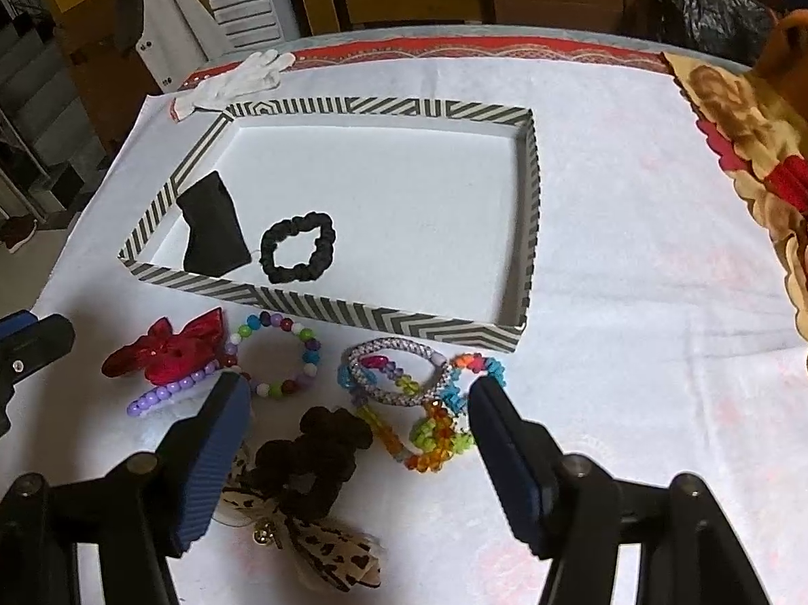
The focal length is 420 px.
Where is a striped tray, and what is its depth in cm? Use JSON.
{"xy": [500, 337], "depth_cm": 23.4}
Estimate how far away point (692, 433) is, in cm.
18.7
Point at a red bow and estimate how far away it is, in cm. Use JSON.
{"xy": [168, 356], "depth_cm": 24.6}
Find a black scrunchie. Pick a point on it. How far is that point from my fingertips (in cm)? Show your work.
Where the fingertips would meet: at (358, 388), depth ≈ 12.9 cm
Black scrunchie: at (311, 270), depth ≈ 30.1 cm
Forward = object depth − fingertip depth = 30.1 − 12.9 = 17.2 cm
Right of the fingertips ≈ -3.3 cm
Down from the fingertips ≈ -3.9 cm
Straight-line distance = √(forward² + right² + down²) = √(17.2² + (-3.3)² + (-3.9)²) = 17.9 cm
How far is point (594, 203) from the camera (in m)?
0.307
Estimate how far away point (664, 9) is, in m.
0.525
